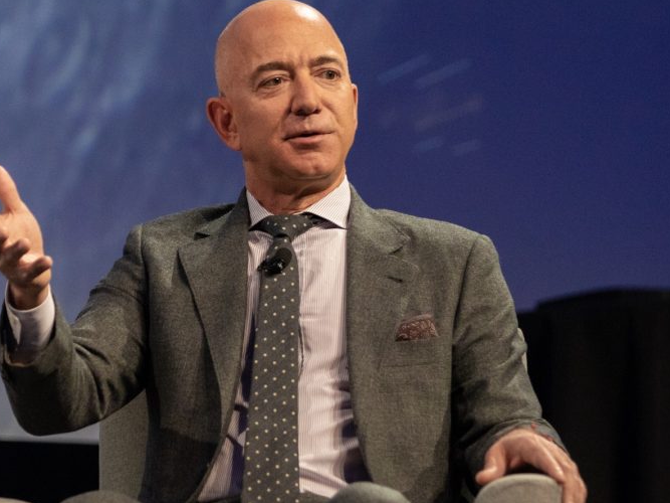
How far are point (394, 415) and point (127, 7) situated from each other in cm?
442

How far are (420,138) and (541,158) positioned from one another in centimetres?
39

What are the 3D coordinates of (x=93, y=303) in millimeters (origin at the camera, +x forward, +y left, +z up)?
(4174, 381, -82)

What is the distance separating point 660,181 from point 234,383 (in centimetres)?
464

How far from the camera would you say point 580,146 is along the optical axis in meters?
8.42

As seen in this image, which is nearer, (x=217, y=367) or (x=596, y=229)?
(x=217, y=367)

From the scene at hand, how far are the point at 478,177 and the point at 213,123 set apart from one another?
3929 mm

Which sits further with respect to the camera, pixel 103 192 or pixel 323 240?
pixel 103 192

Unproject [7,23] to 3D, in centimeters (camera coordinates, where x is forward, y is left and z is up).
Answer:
(769, 96, 66)

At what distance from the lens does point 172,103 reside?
8.10 m

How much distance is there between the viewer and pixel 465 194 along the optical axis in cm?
843

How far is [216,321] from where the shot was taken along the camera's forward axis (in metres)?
3.98

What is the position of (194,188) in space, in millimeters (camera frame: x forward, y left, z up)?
(8046, 428, 191)

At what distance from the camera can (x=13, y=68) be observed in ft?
25.1

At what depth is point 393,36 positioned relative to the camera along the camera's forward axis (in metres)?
8.48

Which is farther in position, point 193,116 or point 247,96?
point 193,116

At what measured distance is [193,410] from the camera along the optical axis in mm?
3912

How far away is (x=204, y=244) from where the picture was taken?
419 centimetres

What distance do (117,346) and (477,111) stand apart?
176 inches

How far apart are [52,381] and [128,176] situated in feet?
14.4

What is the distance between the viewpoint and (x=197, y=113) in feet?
26.6
